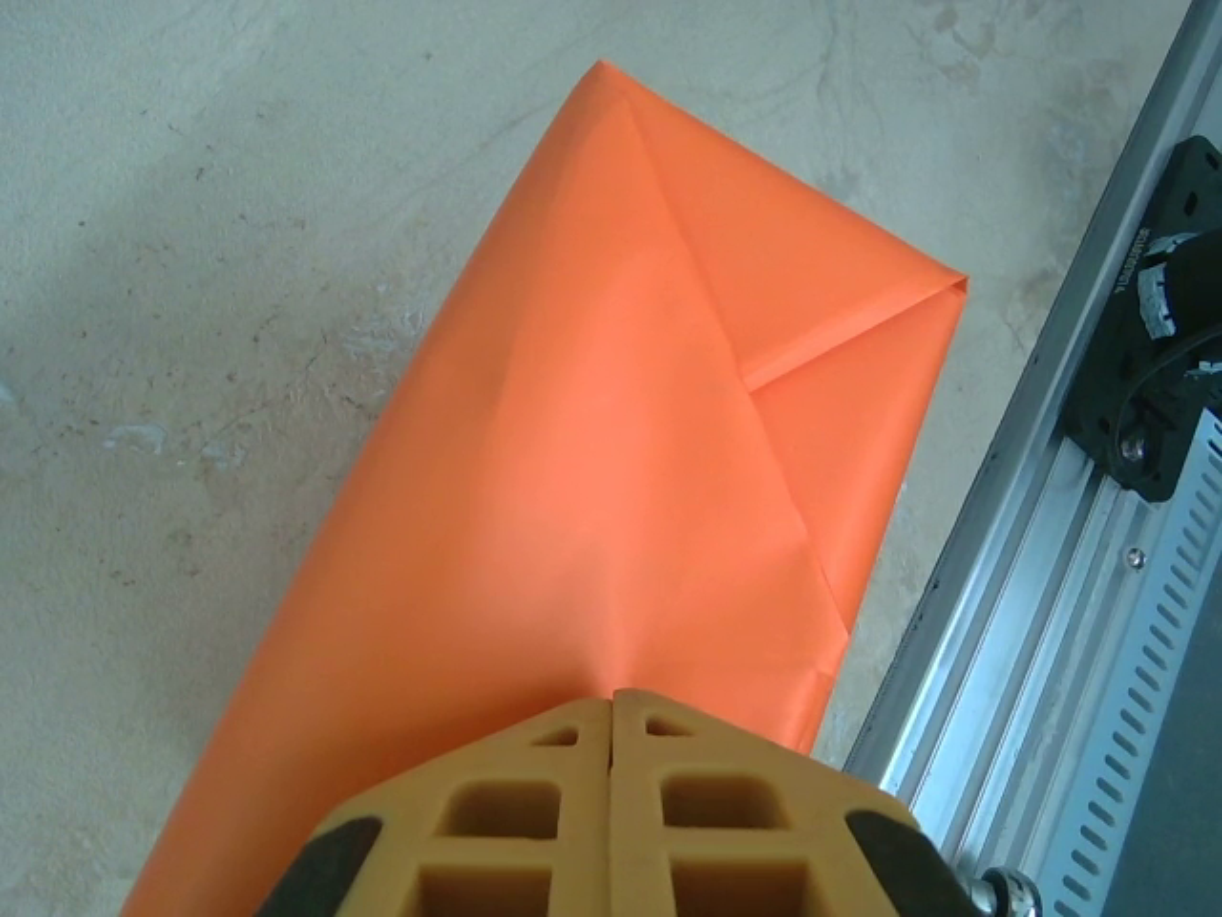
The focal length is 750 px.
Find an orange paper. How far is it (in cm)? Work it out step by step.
Pixel: (631, 469)
Edge pixels: (350, 479), (814, 729)
Apparent size = √((814 − 350)² + (729 − 479)²) = 527 px
True size ≈ 7.0 cm
Depth = focal length × true size ÷ apparent size = 750 × 7.0 ÷ 527 = 10.0 cm
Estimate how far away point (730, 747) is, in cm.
7.5
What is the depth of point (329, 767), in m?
0.082
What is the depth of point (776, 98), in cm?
30.5
